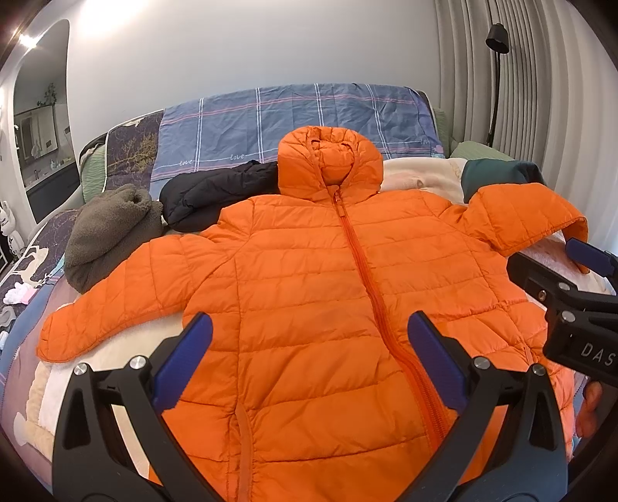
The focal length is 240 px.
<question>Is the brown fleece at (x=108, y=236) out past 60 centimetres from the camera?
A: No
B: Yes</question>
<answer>A: No</answer>
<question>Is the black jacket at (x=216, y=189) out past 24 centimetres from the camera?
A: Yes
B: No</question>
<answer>A: Yes</answer>
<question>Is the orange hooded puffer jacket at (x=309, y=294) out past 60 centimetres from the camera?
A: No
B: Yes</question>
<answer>A: No</answer>
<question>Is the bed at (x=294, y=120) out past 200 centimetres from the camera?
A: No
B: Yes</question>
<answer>A: No</answer>
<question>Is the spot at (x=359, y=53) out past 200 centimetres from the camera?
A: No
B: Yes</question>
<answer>A: No</answer>
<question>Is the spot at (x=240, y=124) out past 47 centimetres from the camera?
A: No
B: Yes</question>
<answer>B: Yes</answer>
